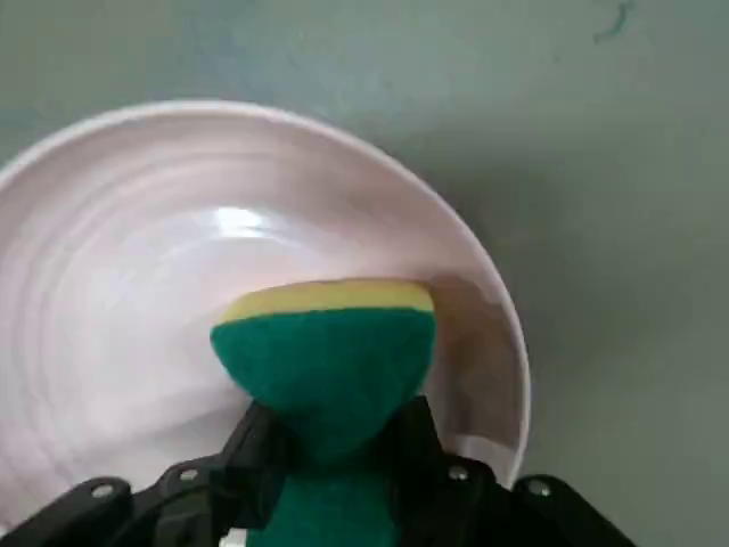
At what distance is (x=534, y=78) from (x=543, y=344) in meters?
0.092

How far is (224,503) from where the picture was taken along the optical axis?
10.1cm

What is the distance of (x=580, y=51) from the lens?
0.137m

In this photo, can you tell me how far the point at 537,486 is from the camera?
9.6cm

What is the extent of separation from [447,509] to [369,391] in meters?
0.046

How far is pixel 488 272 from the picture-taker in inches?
5.11

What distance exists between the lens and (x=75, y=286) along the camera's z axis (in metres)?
0.156

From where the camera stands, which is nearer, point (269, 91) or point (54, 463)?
point (269, 91)

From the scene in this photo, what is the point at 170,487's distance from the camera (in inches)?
3.80

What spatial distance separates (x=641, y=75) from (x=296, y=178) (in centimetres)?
11.4

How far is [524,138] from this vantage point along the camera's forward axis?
0.472 feet

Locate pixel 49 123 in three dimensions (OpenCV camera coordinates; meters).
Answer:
(-0.107, -0.052, 0.146)

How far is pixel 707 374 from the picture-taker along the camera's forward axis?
164mm

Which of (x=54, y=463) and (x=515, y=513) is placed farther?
(x=54, y=463)

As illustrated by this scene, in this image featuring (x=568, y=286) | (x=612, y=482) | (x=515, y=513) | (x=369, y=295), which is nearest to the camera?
(x=515, y=513)

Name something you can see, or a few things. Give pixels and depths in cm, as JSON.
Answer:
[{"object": "sponge", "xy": [328, 348], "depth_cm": 12.7}]

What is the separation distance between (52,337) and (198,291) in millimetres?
58

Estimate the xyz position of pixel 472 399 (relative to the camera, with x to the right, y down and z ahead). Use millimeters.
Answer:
(37, 43, 156)
